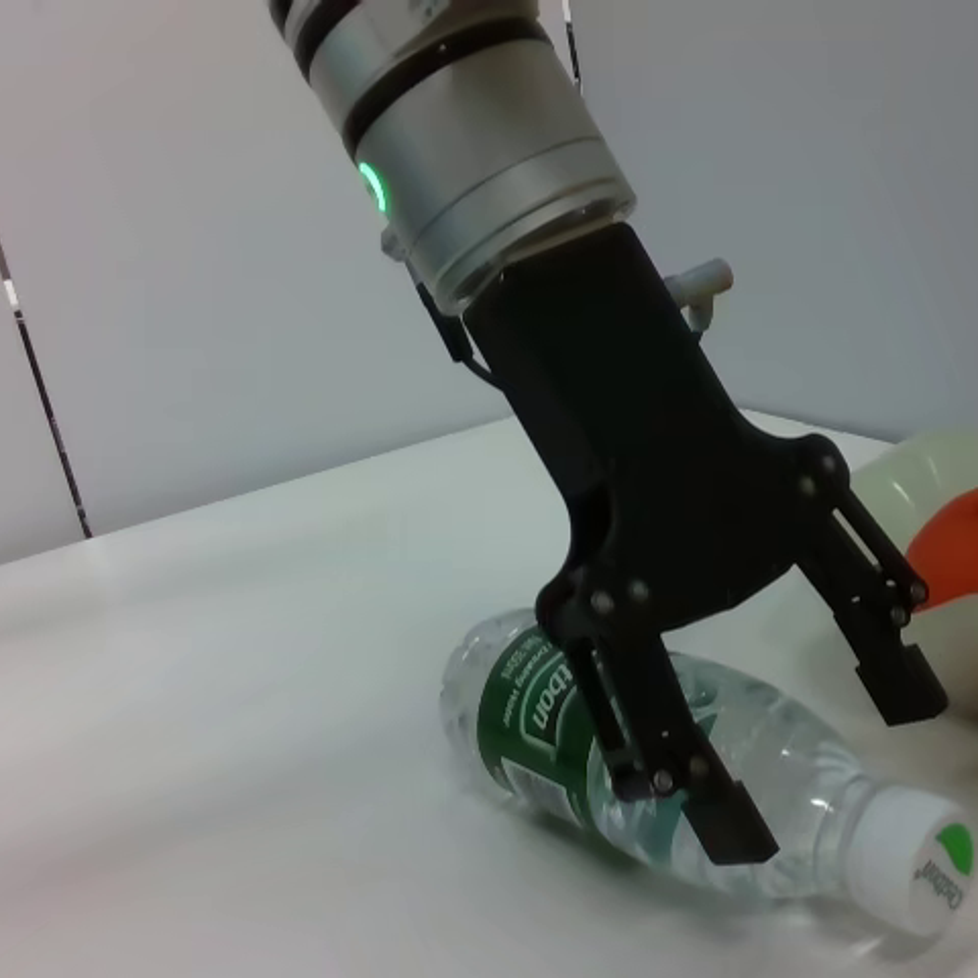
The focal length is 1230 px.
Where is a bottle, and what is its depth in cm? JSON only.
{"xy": [871, 844], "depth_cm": 29.4}
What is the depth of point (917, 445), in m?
0.51
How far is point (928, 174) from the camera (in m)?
0.62
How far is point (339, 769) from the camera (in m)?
0.45
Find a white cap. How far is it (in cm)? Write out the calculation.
Location: (911, 844)
Edges: (890, 922), (932, 796)
Apparent span = √((932 − 890)² + (922 − 796)²) = 133 px
True span ≈ 3.1 cm
Depth = focal length × true span ÷ apparent span = 1230 × 3.1 ÷ 133 = 28.7 cm
